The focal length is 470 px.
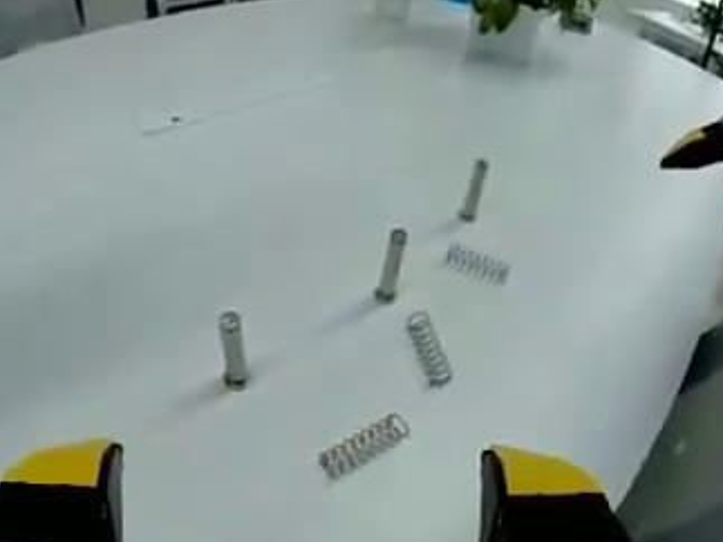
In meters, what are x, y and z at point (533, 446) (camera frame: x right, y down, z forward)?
(0.108, 0.109, 0.266)

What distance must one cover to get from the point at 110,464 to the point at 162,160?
0.431 meters

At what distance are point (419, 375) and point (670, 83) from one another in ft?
3.952

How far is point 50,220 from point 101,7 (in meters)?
2.695

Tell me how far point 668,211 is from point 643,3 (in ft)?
17.335

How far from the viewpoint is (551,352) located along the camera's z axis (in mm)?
323

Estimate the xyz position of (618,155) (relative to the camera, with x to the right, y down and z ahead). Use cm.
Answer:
(37.0, -15.5, 59.0)

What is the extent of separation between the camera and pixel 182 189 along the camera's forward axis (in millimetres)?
422

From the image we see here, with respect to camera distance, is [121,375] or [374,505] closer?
[374,505]

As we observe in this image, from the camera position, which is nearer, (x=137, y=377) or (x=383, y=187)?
(x=137, y=377)

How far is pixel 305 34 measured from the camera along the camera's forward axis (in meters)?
0.856

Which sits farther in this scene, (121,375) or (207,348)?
(207,348)

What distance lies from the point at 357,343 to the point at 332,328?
0.82 inches

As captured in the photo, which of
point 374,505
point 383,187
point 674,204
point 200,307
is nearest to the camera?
point 374,505

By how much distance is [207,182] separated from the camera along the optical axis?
433mm

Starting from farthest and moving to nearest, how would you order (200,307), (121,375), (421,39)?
(421,39), (200,307), (121,375)

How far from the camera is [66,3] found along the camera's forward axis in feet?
3.217

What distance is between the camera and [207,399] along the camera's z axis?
0.876 feet

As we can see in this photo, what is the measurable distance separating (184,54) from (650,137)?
0.812 m

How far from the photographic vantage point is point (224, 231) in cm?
38.2

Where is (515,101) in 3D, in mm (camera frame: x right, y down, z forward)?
(248, -259, 683)

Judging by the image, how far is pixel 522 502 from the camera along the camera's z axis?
0.279 feet

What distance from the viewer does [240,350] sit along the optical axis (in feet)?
0.839
